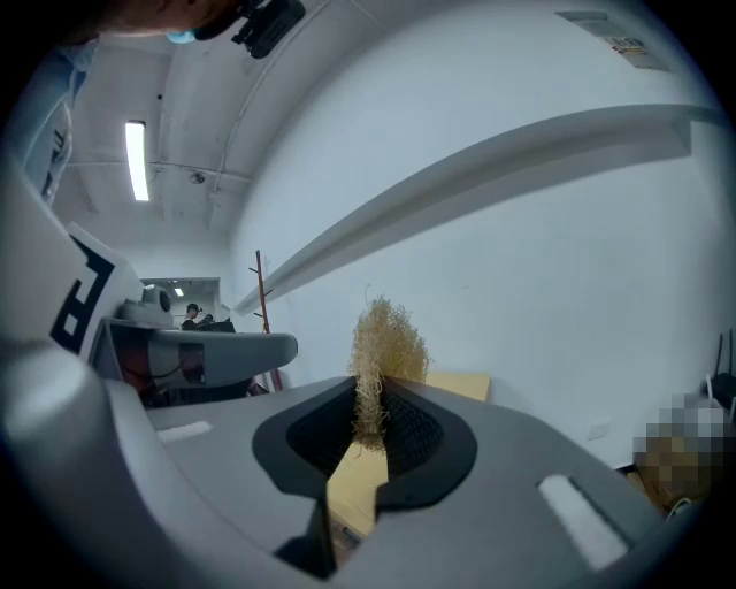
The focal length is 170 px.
The surface at (521, 360) sits 45.0 cm from the camera.
In camera coordinates, the surface at (319, 320) has a depth of 116.2 cm.
Comparing how far the surface at (505, 171) and the surface at (355, 153) are from the camera, the nearer is the surface at (505, 171).
